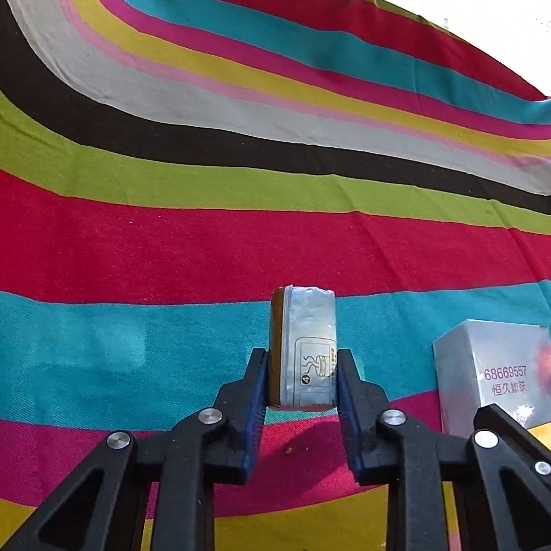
Input: If a printed copy of the photo were rotated by 180 degrees once, where would the striped cloth at (127, 156) be, right or left?
Output: right
Input: Would swinging the camera left bring the striped cloth at (127, 156) closer to the middle of the image?
Output: yes
